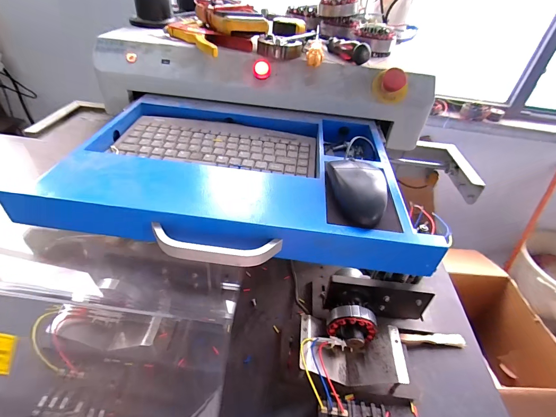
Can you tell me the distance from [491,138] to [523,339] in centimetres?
86.8

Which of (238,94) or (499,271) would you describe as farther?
(499,271)

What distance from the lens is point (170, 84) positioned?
0.526 meters

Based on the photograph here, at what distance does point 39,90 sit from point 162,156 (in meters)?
1.532

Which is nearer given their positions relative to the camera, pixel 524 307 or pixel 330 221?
pixel 330 221

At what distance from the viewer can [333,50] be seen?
1.837 feet

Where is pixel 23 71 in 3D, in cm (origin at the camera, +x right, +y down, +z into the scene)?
(-120.8, -65.0, 142.5)

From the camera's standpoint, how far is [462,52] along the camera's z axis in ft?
4.775

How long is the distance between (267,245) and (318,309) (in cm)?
37.8

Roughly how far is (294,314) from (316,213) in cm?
37.1

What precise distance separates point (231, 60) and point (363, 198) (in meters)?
0.348

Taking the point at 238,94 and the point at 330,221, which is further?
the point at 238,94

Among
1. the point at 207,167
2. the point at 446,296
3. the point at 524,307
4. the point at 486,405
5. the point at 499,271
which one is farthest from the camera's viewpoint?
the point at 499,271

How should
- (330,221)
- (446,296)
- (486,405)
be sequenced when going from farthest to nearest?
1. (446,296)
2. (486,405)
3. (330,221)

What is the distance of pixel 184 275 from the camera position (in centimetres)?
57.6

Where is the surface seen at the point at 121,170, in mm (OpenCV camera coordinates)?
(-189, -46, 362)

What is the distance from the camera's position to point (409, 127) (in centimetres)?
54.1

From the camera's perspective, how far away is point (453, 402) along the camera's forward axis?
0.535 meters

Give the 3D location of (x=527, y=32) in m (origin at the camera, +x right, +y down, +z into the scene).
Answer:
(0.958, -0.676, 1.156)

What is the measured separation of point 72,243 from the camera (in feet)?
2.228

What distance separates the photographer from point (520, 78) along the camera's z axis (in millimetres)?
1180

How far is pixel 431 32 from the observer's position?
5.207 feet

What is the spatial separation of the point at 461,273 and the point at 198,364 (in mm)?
1055
